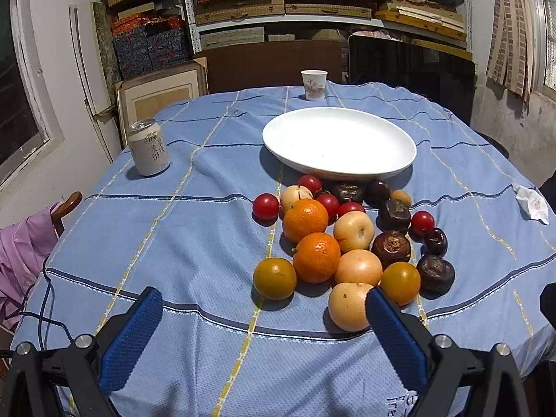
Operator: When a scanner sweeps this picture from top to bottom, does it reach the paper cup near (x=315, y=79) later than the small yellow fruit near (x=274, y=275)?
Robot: No.
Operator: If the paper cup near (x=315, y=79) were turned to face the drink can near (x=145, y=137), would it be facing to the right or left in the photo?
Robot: Left.
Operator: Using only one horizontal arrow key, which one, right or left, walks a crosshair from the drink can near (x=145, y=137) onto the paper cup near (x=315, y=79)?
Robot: Right.
